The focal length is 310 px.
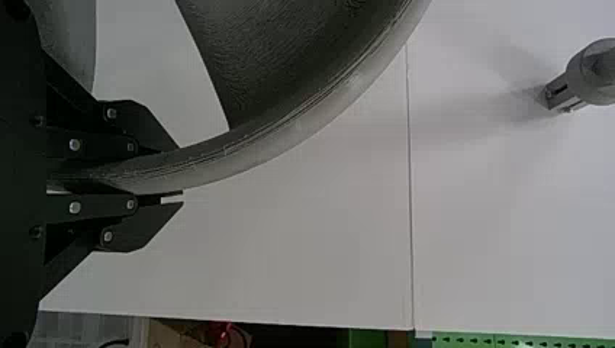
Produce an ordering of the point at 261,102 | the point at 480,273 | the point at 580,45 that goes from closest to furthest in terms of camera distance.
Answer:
the point at 261,102, the point at 480,273, the point at 580,45

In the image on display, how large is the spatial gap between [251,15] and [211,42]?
20 millimetres

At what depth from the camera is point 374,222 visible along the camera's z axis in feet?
1.30

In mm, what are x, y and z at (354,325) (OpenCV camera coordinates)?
(55, 178, 374)

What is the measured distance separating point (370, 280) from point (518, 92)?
31.4 centimetres

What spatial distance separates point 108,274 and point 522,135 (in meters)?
0.57

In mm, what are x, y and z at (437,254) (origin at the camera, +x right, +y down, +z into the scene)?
(157, 95, 383)

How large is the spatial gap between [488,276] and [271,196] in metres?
0.28

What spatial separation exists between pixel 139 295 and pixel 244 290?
0.447 feet

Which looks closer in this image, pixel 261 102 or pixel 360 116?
pixel 261 102

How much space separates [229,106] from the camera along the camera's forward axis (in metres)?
0.13

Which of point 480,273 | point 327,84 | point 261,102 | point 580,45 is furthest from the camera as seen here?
point 580,45

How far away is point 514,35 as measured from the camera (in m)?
0.42

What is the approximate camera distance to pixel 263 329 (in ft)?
2.74

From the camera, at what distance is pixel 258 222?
40.5cm

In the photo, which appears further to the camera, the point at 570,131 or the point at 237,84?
the point at 570,131

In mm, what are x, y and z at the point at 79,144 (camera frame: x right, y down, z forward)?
(-70, -10, 95)

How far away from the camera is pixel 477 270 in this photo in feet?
1.24

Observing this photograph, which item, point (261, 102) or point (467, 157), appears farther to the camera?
point (467, 157)

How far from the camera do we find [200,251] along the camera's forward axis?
0.40 meters

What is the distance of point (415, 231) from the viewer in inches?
15.36

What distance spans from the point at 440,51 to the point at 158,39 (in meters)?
0.40

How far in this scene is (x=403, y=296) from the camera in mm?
377
